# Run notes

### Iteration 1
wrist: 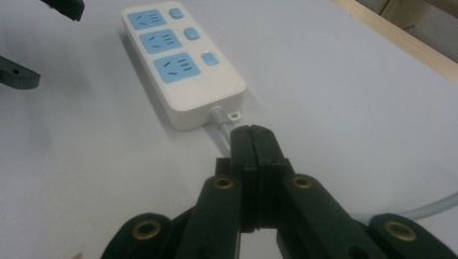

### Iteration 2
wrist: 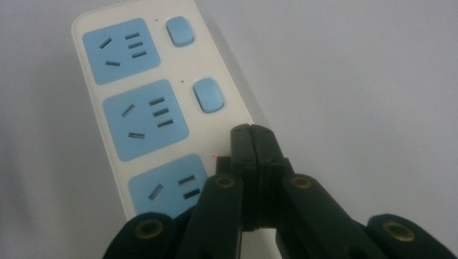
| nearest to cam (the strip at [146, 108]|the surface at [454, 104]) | the strip at [146, 108] |
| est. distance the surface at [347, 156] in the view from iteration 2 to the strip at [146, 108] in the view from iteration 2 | 12.2 centimetres |
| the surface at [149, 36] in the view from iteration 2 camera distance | 12.8 centimetres |
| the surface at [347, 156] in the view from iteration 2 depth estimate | 14.7 centimetres |
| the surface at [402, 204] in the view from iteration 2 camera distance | 14.1 centimetres |
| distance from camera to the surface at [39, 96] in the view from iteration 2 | 14.3 centimetres |
